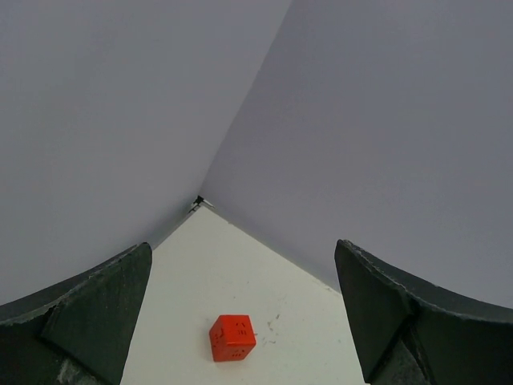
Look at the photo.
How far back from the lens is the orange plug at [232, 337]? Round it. I'd say 53 cm.
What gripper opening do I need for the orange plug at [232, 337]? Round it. 8 cm
